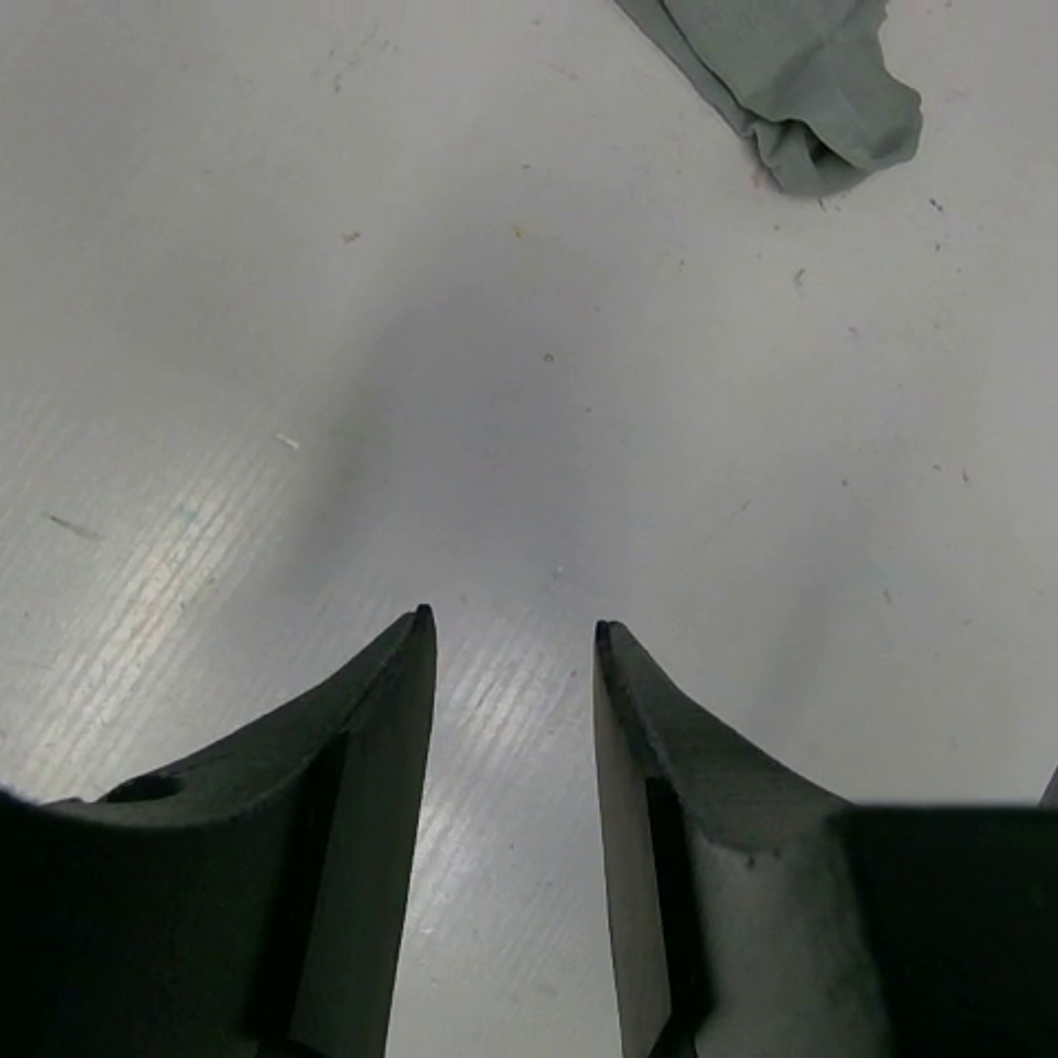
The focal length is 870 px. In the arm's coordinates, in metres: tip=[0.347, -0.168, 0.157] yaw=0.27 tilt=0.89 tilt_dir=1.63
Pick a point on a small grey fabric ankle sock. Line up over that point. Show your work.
Small grey fabric ankle sock: pixel (794, 71)
Going straight down, the gripper lands at: (424, 577)
Error right in the picture ≈ 0.129 m
Error up in the picture ≈ 0.181 m
Picture right, in the arm's axes = (cos(yaw), sin(yaw)) = (cos(0.27), sin(0.27)) = (0.964, 0.267)
Picture up, in the arm's axes = (-sin(yaw), cos(yaw)) = (-0.267, 0.964)
Move = error right × picture right + error up × picture up = 0.129 × (0.964, 0.267) + 0.181 × (-0.267, 0.964) = (0.076, 0.209) m
New position = tip + move = (0.347, -0.168) + (0.076, 0.209) = (0.423, 0.041) m
Distance to move = √(0.076² + 0.209²) = 0.222 m
Lined up already (within 0.02 m)? 0.222 ≥ 0.02, so no
